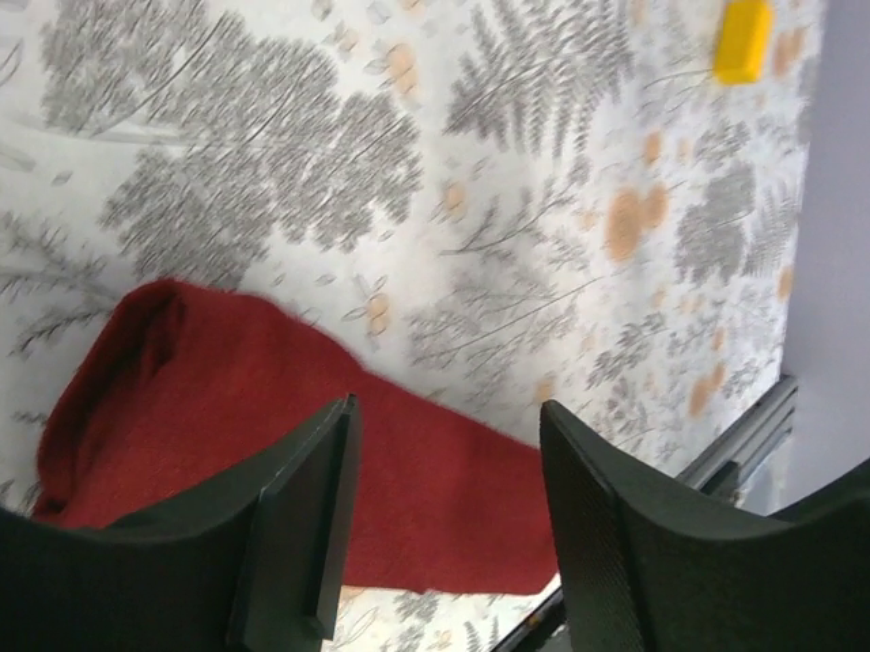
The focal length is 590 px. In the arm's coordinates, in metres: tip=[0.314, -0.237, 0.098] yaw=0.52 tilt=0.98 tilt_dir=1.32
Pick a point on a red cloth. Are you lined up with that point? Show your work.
Red cloth: at (208, 372)
Spot straight below the gripper: (287, 350)
Offset right in the image ≈ -0.028 m
Offset up in the image ≈ -0.001 m
Image right, in the arm's axes = (cos(yaw), sin(yaw)) = (cos(0.52), sin(0.52)) = (0.868, 0.497)
Image up, in the arm's axes = (-sin(yaw), cos(yaw)) = (-0.497, 0.868)
Move = offset right × image right + offset up × image up = -0.028 × (0.868, 0.497) + (-0.001) × (-0.497, 0.868) = (-0.024, -0.015) m
New position = tip + move = (0.314, -0.237) + (-0.024, -0.015) = (0.290, -0.252) m
Distance to move = √((-0.024)² + (-0.015)²) = 0.028 m
Lined up (within 0.02 m)? 0.028 ≥ 0.02, so no
